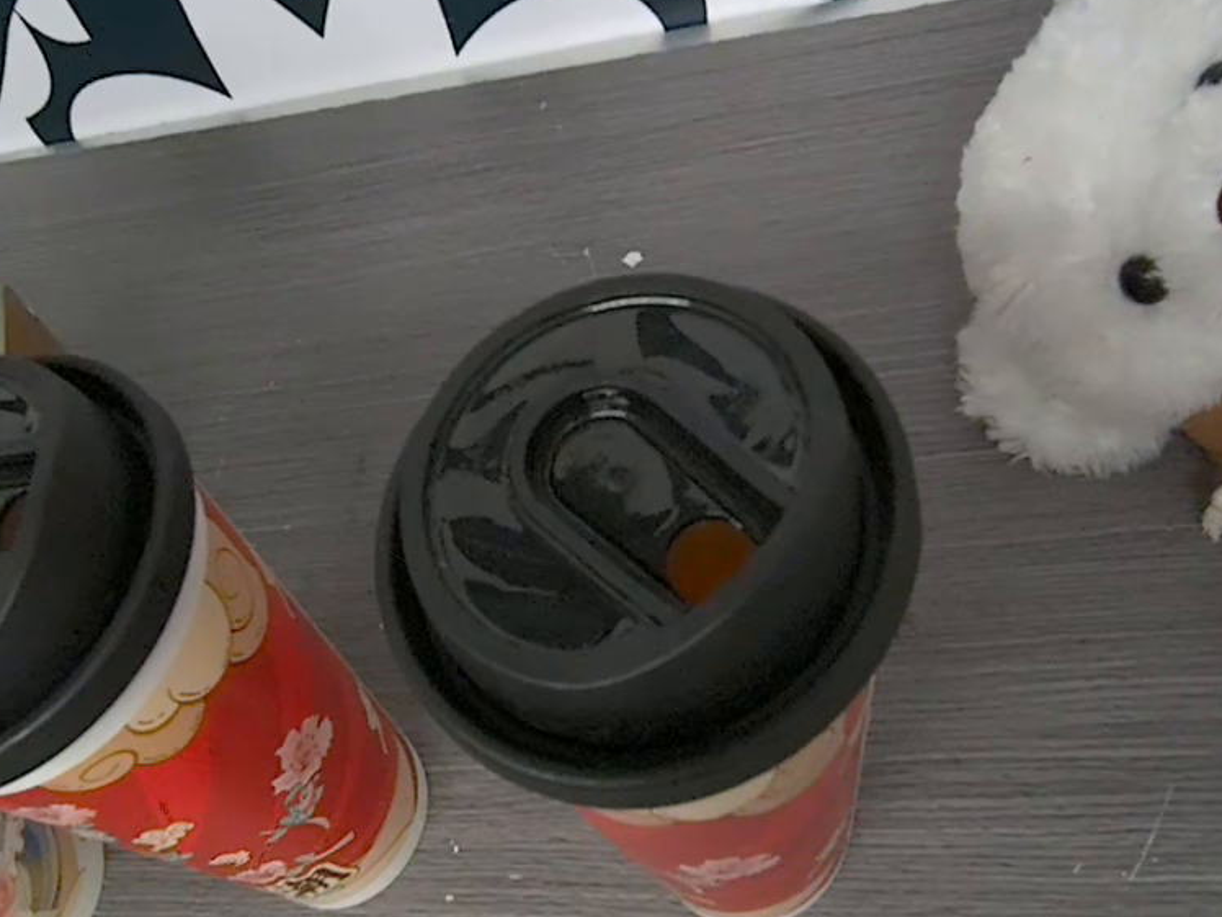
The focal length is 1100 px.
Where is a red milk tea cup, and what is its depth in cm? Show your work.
Position in the image: (654, 497)
Opposite edges: (581, 810), (714, 284)
Size in pixels = sqrt((714 - 581)^2 + (810 - 284)^2) = 543 px
Actual size: about 8.0 cm
Depth = focal length * actual size / size in pixels = 1100 * 8.0 / 543 = 16.2 cm
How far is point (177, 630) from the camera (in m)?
0.213
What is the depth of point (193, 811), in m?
0.248
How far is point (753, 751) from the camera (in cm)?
16.2
